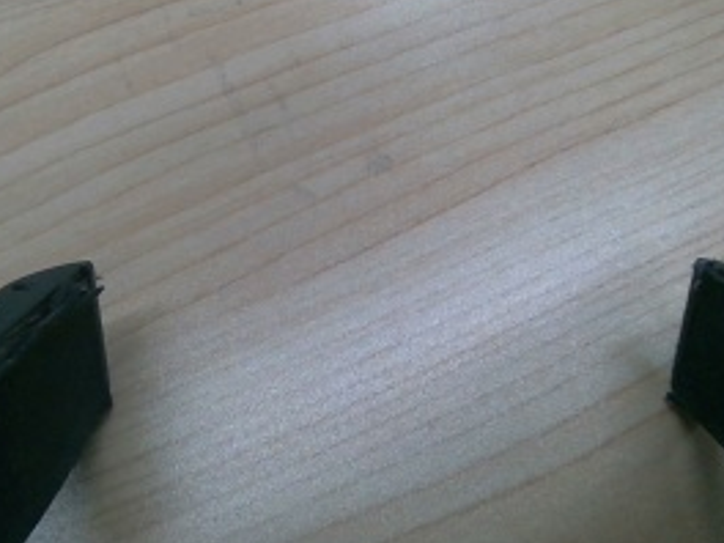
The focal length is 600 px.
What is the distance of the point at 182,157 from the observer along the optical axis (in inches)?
4.57

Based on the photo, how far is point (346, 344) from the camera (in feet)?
0.34

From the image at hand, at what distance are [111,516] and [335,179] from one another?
7.0 centimetres

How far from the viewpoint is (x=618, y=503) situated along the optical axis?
9.4 centimetres

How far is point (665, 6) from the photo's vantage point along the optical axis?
0.452ft

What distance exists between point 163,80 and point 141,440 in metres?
0.07

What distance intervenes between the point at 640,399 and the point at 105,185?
0.339 feet

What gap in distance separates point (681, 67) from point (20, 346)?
5.36 inches

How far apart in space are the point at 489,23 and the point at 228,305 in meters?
0.09

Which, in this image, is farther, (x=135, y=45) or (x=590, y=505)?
(x=135, y=45)

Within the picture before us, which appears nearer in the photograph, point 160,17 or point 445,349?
point 445,349

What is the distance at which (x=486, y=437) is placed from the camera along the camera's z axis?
97mm

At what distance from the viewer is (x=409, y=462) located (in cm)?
9.5

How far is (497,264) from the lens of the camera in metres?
0.11

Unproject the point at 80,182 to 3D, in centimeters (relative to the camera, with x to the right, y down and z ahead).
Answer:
(-5.5, -1.7, 11.3)

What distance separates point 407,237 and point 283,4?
0.07 m

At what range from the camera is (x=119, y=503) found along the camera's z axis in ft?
0.30

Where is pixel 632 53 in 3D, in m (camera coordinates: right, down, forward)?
(0.059, -0.048, 0.131)

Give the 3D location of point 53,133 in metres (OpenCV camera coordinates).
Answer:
(-0.063, -0.028, 0.117)

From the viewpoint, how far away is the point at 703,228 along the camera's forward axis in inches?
4.49

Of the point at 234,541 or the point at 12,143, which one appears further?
the point at 12,143
